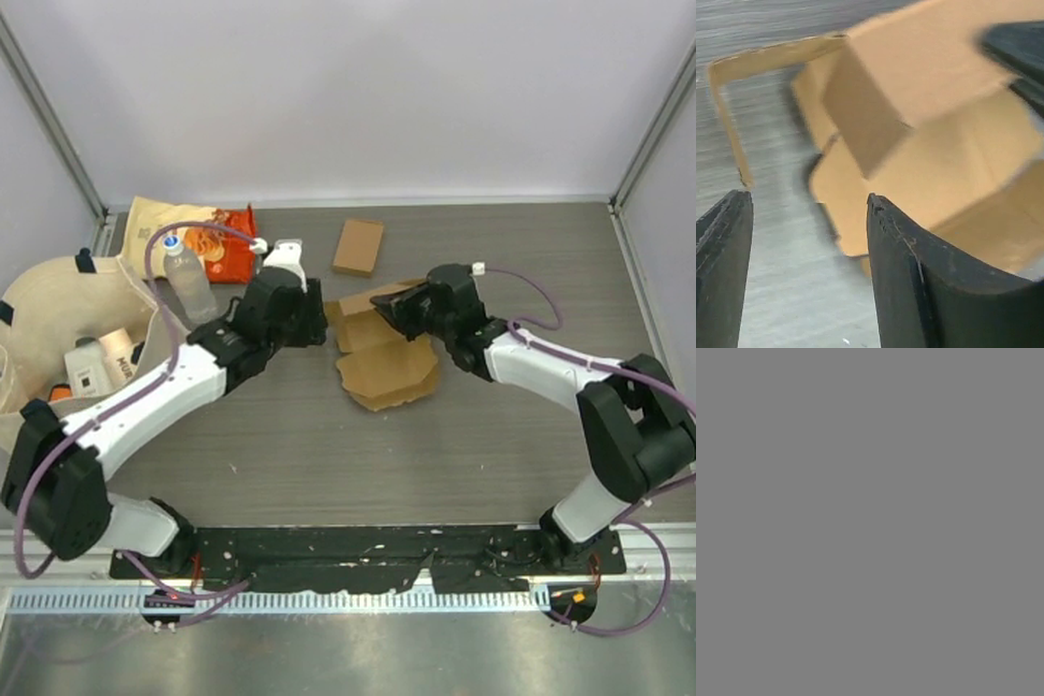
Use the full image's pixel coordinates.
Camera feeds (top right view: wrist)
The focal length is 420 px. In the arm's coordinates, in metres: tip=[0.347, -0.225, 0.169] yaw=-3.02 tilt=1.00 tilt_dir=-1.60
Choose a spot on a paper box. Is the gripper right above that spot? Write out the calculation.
Paper box: pixel (946, 96)
Going straight down, the gripper lands at: (761, 199)
Offset right in the picture ≈ 0.064 m
Offset up in the picture ≈ 0.044 m
Picture right, in the arm's axes = (cos(yaw), sin(yaw)) = (cos(-3.02), sin(-3.02)) = (-0.993, -0.121)
Picture up, in the arm's axes = (-sin(yaw), cos(yaw)) = (0.121, -0.993)
Move = offset right × picture right + offset up × picture up = 0.064 × (-0.993, -0.121) + 0.044 × (0.121, -0.993) = (-0.058, -0.051) m
Target = tip + move = (0.347, -0.225) + (-0.058, -0.051) = (0.289, -0.276) m
Length of the move = √((-0.058)² + (-0.051)²) = 0.077 m
Lined up (within 0.02 m)? 0.077 ≥ 0.02, so no
